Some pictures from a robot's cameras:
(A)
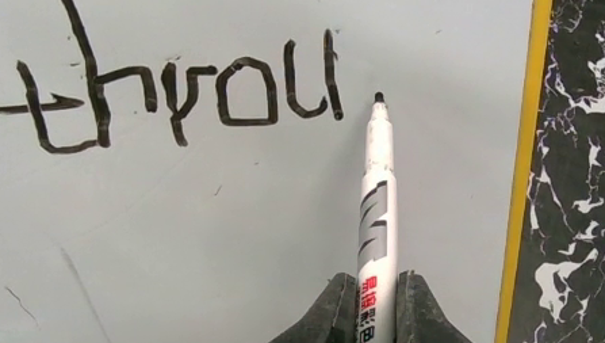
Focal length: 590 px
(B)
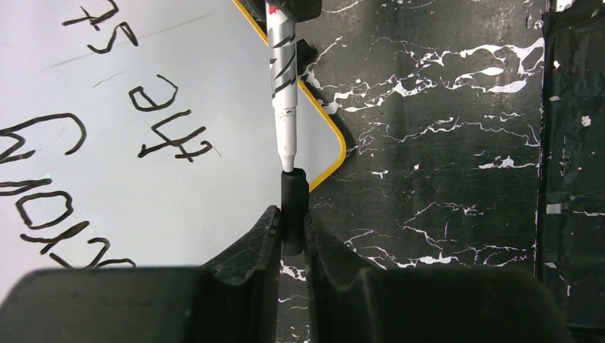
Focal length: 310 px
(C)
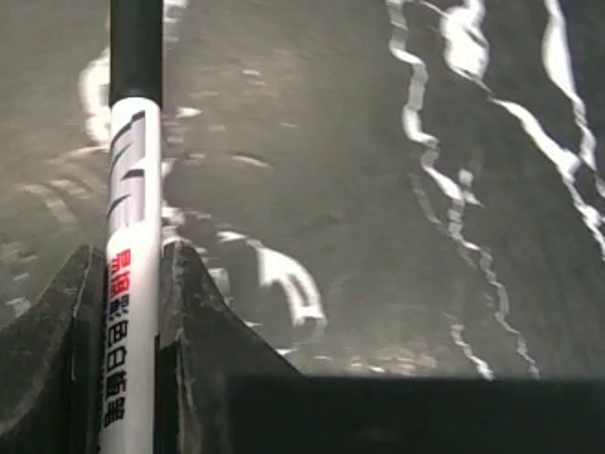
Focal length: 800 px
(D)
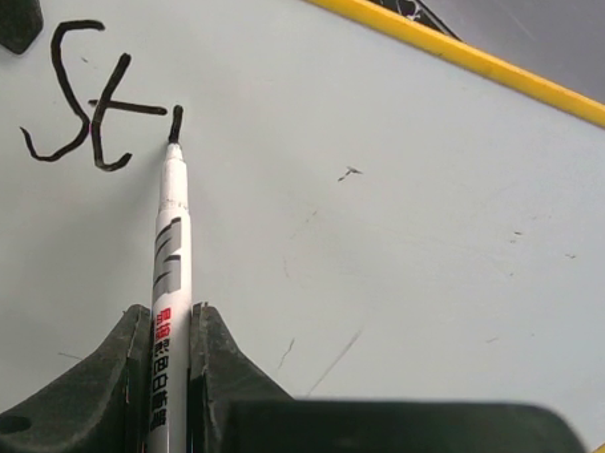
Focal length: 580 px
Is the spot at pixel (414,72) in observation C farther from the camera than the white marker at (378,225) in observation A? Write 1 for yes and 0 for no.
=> 1
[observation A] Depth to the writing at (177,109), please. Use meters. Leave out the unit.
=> 0.188
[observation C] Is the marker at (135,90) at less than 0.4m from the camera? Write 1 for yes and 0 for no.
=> 1
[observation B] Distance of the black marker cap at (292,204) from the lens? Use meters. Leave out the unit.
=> 0.133
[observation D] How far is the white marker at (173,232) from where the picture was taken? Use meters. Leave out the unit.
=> 0.155
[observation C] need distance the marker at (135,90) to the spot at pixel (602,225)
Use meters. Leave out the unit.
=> 0.156
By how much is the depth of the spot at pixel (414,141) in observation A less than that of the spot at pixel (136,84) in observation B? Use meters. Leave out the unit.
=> 0.032
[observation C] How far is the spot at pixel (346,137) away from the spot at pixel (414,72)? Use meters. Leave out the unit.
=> 0.028
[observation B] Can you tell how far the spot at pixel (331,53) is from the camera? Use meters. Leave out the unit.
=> 0.291
